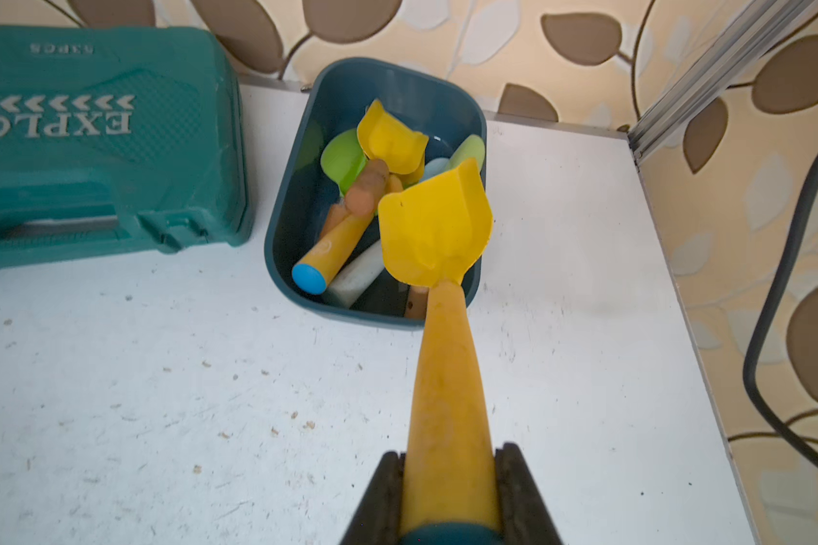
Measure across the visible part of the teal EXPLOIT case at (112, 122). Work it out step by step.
Physical size ≈ 18.7 cm
Edges: (112, 29), (112, 254)
Size in pixels = 254 − 29 = 225 px
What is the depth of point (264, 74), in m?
0.359
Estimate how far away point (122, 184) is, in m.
0.237
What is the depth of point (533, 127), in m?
0.459
